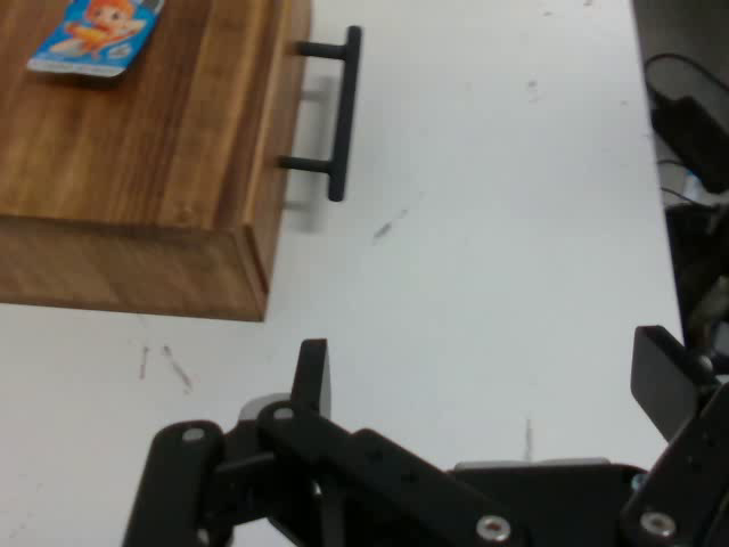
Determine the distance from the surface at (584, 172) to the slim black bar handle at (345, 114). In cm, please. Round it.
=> Approximately 22 cm.
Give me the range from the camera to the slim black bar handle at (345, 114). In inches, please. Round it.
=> Looks like 22 in.
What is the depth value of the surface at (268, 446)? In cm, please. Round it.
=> That's 13 cm.
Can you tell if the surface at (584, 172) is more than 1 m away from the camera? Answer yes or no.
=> No
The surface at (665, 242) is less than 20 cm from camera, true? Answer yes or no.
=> No
